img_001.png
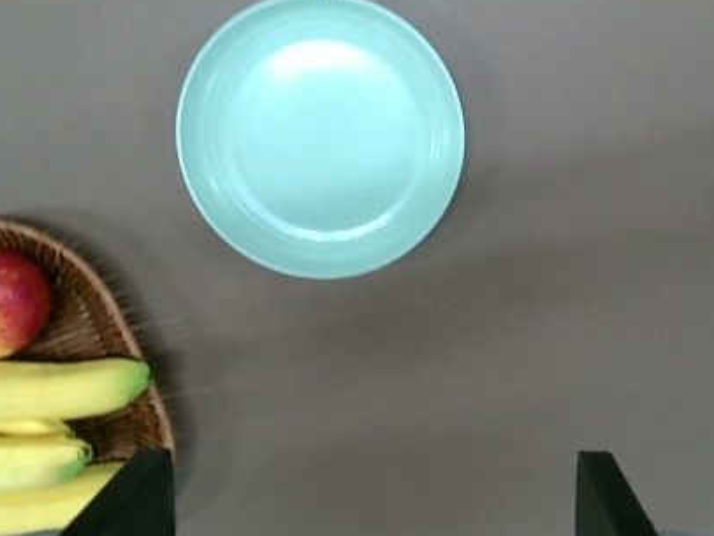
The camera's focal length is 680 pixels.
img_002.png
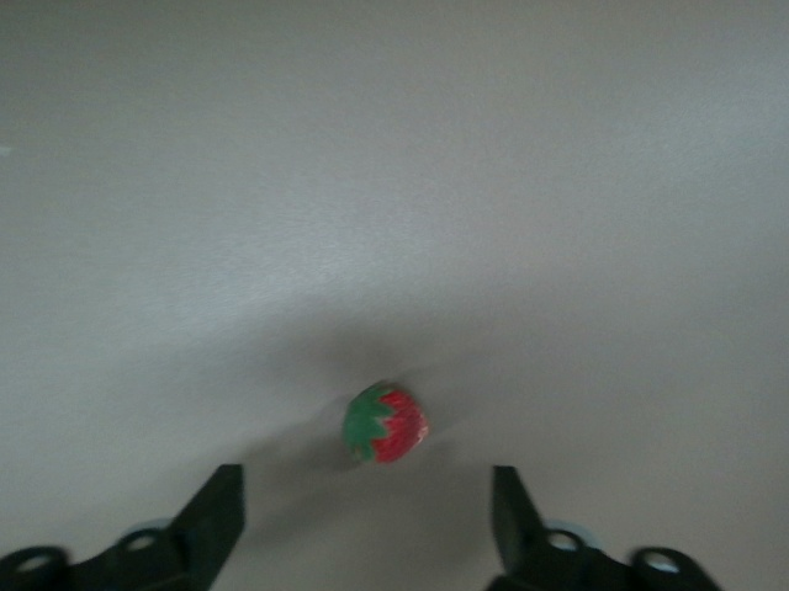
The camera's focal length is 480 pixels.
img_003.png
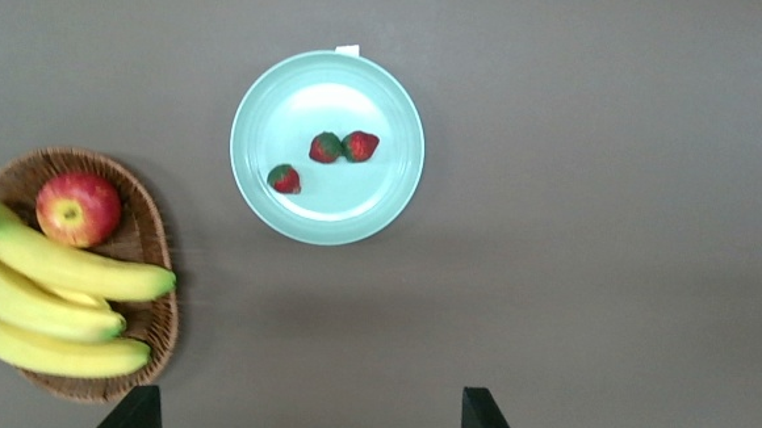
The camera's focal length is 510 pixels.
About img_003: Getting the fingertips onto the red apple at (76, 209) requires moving twenty-five centimetres left, three centimetres up and thirty-two centimetres forward.
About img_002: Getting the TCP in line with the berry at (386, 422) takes one centimetre right and one centimetre up.
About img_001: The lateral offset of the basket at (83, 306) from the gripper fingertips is twenty-four centimetres left.
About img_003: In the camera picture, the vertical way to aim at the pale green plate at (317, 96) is up.
